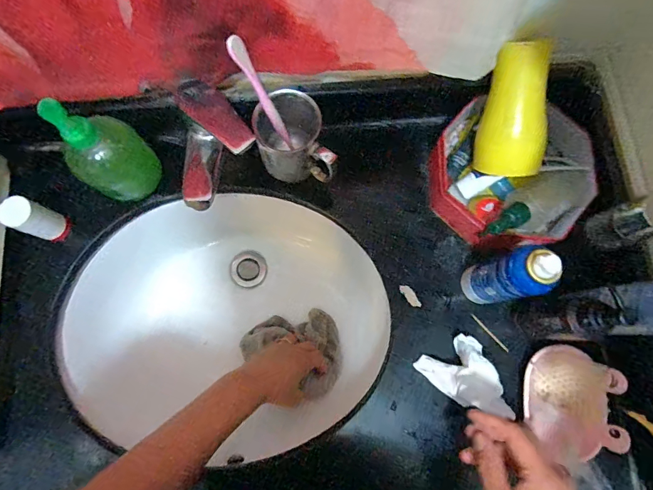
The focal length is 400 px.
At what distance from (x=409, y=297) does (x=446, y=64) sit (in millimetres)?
272

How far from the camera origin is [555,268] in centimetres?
35.9

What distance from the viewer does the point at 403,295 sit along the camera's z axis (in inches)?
20.06

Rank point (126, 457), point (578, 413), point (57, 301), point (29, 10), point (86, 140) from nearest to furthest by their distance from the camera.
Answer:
point (29, 10) < point (126, 457) < point (86, 140) < point (578, 413) < point (57, 301)

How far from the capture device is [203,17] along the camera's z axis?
34.9cm

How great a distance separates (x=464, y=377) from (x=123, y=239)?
482 mm

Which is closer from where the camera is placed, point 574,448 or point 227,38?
point 227,38

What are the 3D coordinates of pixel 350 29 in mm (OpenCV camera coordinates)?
(21, -196, 360)

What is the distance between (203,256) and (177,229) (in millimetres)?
63

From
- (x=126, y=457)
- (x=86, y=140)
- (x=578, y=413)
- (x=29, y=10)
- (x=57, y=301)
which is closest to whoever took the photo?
(x=29, y=10)

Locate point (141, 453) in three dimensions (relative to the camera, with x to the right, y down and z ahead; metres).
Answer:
(-0.177, 0.200, 0.378)

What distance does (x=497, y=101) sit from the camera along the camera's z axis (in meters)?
0.442

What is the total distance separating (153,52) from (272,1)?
0.125 metres

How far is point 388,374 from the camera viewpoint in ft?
1.607

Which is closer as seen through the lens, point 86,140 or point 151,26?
point 151,26

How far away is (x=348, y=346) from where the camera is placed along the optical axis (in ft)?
2.018

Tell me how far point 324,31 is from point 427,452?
47.3 cm

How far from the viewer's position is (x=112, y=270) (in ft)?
1.829

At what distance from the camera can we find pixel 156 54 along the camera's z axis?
37.4 centimetres

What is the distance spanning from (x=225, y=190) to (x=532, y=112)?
371mm

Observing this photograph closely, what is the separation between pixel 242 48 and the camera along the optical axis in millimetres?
390

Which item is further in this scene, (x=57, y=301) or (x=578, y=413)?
(x=57, y=301)

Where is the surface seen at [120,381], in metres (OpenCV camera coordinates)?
(-0.313, 0.207, 0.601)
